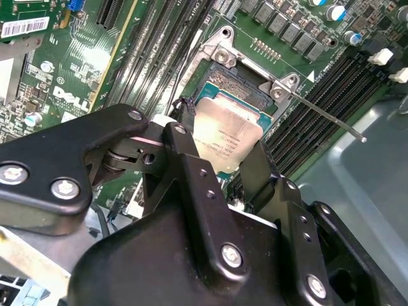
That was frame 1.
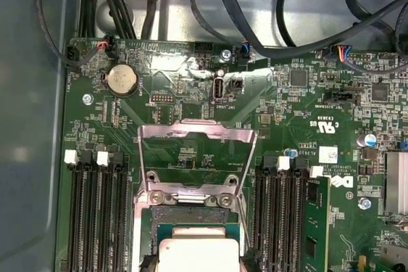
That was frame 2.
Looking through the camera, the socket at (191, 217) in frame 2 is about 0.192 m away.
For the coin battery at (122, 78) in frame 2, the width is 0.022 m.
